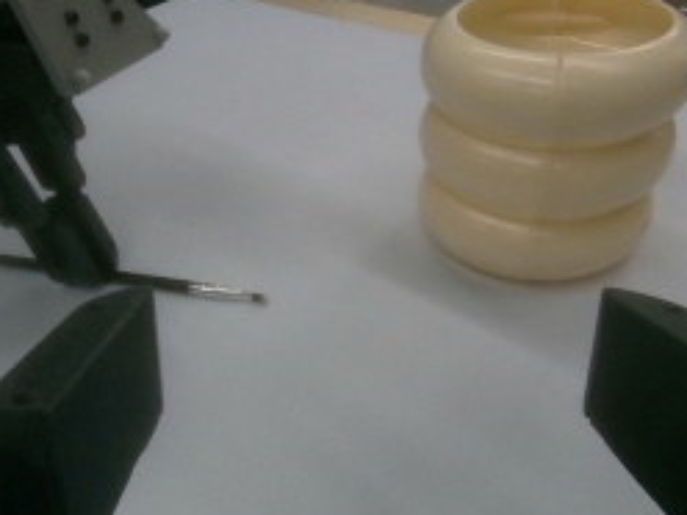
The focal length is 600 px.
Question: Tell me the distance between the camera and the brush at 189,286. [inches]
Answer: Its depth is about 10.9 inches.

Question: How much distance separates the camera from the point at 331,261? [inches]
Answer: Depth: 11.4 inches.

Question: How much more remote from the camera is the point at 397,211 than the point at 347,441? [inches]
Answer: By about 4.1 inches.

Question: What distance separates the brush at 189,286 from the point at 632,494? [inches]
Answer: Best guess: 7.7 inches.

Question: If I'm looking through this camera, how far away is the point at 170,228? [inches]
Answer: I'd say 12.5 inches.

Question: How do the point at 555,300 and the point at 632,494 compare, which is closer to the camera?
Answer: the point at 632,494

